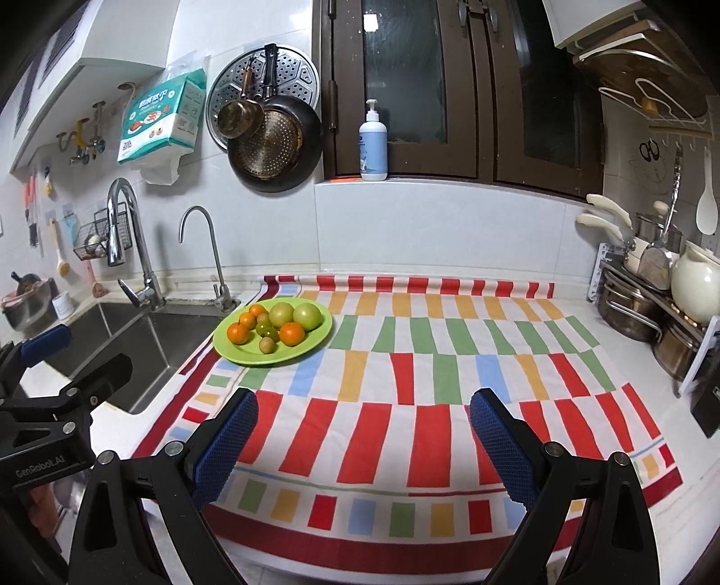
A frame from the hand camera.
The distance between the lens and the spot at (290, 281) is 25.4 in.
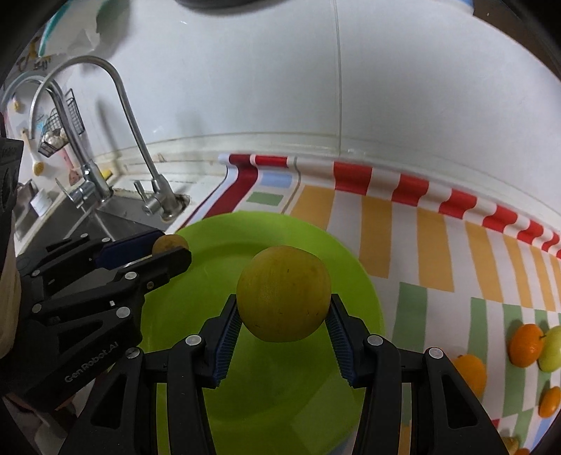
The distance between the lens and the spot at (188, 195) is 11.3 in.
